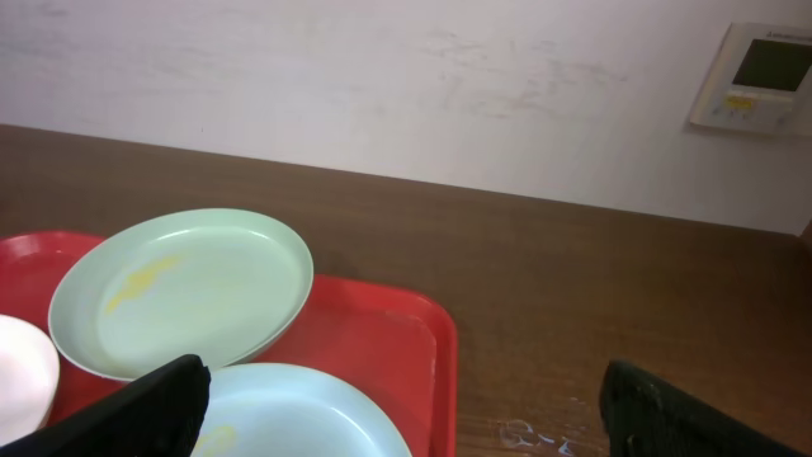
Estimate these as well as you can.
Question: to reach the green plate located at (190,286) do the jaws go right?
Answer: No.

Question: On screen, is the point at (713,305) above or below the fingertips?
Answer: Above.

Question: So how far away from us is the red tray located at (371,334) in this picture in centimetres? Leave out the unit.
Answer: 33.5

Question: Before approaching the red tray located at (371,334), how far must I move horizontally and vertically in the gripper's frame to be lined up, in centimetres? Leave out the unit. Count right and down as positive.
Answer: (-2.7, 14.8)

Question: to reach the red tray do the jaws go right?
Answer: No.

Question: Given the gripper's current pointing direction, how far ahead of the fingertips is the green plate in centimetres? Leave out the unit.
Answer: 22.0

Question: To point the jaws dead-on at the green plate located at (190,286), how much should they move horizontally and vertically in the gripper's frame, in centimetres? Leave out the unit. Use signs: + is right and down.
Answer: (-18.0, 11.8)

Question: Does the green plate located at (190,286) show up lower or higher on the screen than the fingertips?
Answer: Higher.

